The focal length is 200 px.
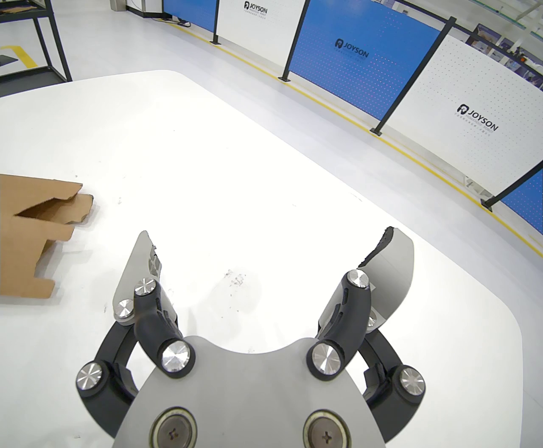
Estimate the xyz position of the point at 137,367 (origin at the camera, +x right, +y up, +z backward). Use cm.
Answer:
(-10.4, -12.7, -18.1)

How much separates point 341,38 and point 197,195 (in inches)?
116.09

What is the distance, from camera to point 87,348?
0.183 meters

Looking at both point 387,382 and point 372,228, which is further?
point 372,228

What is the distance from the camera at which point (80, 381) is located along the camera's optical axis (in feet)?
0.218

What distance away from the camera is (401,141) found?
92.85 inches

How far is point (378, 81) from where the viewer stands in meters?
2.158

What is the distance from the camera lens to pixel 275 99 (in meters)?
2.289

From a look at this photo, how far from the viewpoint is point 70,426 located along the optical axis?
14.9cm

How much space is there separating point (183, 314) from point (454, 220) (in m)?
2.381

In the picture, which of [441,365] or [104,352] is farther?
[441,365]

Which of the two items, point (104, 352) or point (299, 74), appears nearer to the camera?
point (104, 352)

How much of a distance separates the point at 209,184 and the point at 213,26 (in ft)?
12.967

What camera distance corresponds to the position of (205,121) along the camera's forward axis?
0.443 m

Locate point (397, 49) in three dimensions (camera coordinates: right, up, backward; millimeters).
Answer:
(1469, 1796, -1890)

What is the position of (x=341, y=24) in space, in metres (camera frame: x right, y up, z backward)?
(0.958, 2.203, -2.057)

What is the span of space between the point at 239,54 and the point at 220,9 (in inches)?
25.27

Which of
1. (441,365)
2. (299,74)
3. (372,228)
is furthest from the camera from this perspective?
(299,74)

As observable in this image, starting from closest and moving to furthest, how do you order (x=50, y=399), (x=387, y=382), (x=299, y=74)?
(x=387, y=382) → (x=50, y=399) → (x=299, y=74)

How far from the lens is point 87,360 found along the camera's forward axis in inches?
7.00

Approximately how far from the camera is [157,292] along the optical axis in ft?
0.286

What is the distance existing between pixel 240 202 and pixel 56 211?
22.6 centimetres

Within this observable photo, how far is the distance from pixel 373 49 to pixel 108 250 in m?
2.991
